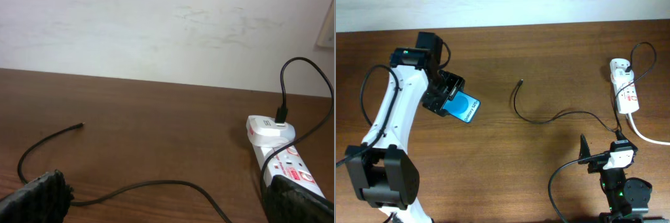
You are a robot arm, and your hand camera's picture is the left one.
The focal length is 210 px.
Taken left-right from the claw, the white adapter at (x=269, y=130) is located 6.3 in to the right.
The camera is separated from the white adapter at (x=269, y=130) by 13.5 in.
